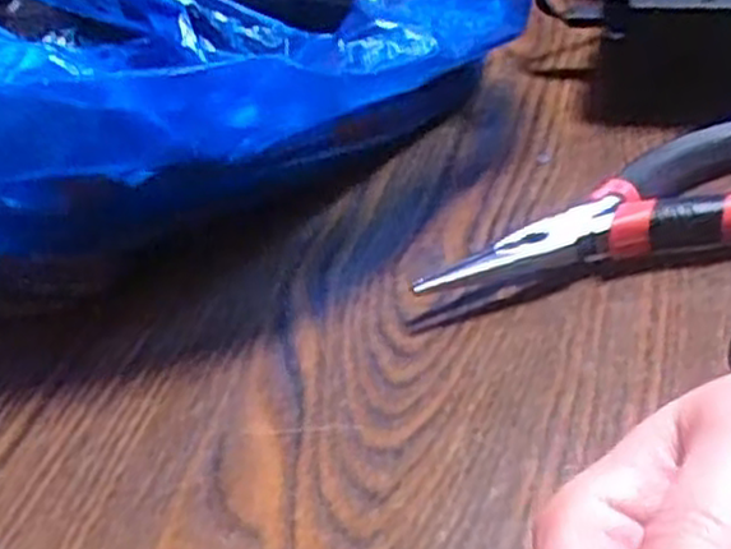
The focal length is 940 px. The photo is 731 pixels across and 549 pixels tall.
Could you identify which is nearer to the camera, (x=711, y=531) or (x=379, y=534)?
(x=711, y=531)

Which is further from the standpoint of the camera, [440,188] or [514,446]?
[440,188]

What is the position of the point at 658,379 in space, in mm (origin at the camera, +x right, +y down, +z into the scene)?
(89, 32, 282)

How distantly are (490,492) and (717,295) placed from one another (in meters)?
0.109

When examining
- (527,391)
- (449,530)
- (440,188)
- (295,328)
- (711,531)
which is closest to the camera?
(711,531)

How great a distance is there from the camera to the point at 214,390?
301mm

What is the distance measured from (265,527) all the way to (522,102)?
230 millimetres

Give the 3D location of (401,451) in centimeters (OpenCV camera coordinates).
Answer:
(1.0, 5.2, 27.1)

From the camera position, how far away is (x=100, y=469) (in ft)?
0.920

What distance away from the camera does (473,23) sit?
33.0 cm

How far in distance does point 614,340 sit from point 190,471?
138mm

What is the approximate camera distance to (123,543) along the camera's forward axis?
0.852 ft

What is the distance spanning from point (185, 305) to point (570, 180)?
0.156m

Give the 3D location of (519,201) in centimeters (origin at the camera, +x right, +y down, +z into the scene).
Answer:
(5.9, -2.8, 35.8)

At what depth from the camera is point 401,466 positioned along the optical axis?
0.267 metres

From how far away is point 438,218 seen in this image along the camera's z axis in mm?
356

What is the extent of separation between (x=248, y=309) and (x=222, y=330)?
0.012m

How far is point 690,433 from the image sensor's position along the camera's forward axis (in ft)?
0.558

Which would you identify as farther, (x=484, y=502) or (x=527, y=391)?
(x=527, y=391)

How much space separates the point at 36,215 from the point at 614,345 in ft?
0.631

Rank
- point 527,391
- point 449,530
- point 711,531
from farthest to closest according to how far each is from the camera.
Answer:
point 527,391 → point 449,530 → point 711,531

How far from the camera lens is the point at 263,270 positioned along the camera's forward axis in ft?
1.115

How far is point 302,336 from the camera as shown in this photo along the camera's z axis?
31.3 cm
